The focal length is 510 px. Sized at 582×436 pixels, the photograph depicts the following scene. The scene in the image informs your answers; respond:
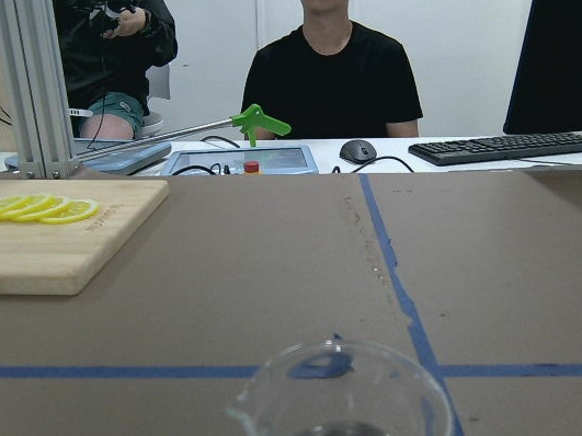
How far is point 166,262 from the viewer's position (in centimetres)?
42.4

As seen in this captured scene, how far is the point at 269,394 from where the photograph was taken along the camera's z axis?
0.769 feet

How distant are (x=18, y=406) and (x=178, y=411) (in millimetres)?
85

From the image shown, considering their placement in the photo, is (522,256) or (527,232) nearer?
(522,256)

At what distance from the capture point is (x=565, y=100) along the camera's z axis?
2.299 feet

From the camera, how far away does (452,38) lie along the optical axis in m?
2.445

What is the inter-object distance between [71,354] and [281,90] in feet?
3.906

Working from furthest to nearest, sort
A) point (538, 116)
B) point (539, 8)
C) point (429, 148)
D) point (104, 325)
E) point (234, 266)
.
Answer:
1. point (429, 148)
2. point (538, 116)
3. point (539, 8)
4. point (234, 266)
5. point (104, 325)

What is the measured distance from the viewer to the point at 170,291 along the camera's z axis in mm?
378

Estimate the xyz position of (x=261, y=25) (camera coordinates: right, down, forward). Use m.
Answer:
(-0.142, -0.926, 2.411)

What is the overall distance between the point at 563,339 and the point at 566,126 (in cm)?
51.3

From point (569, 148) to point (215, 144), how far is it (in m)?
0.825

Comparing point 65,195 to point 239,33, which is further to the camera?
point 239,33

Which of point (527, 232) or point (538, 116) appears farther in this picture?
point (538, 116)

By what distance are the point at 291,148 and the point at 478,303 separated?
0.796 meters

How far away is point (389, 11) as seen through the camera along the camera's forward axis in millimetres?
2400

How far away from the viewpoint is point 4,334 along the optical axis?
0.331 meters

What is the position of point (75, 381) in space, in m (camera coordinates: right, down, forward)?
(-0.120, 0.091, 0.285)

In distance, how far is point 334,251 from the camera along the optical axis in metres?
0.439

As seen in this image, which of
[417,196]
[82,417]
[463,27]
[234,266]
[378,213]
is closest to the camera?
[82,417]

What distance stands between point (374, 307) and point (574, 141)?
1042 millimetres

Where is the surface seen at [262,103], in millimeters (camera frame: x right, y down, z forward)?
(-81, -327, 1435)

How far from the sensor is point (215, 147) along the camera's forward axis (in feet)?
3.923
